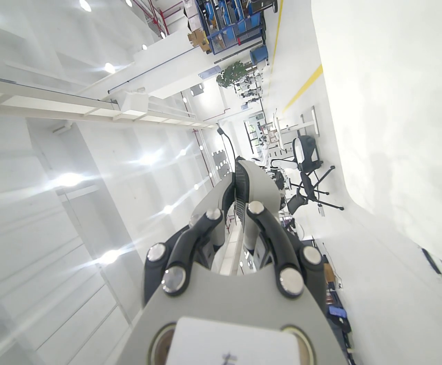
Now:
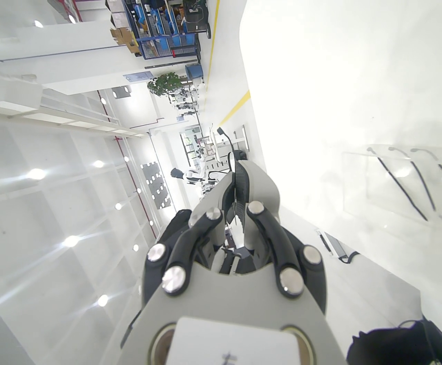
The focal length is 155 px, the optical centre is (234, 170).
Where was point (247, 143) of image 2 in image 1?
[317, 127]
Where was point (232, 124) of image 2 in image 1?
[299, 107]
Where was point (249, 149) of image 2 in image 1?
[320, 134]
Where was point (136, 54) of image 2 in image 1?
[207, 52]
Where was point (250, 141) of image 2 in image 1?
[320, 124]
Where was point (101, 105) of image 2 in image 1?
[183, 104]
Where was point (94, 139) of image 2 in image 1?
[180, 132]
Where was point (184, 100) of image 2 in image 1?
[248, 87]
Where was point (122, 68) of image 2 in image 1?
[197, 68]
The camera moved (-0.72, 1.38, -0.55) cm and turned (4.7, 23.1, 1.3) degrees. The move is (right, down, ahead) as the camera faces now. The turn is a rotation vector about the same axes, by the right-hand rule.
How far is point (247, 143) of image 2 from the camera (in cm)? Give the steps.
Match in image 1: (317, 127)
Lens distortion: small
With the camera's turn undone = (317, 127) rotated by (-4.7, -23.1, -1.3) degrees = (246, 144)
Parallax in x = 246 - 247 = -1 px, too small to triangulate
Depth ≈ 293.1 cm
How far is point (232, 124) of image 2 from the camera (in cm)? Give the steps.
Match in image 1: (299, 107)
Lens distortion: small
With the camera's turn undone = (299, 107) rotated by (-4.7, -23.1, -1.3) degrees = (231, 125)
Parallax in x = 231 - 232 = -1 px, too small to triangulate
Depth ≈ 353.5 cm
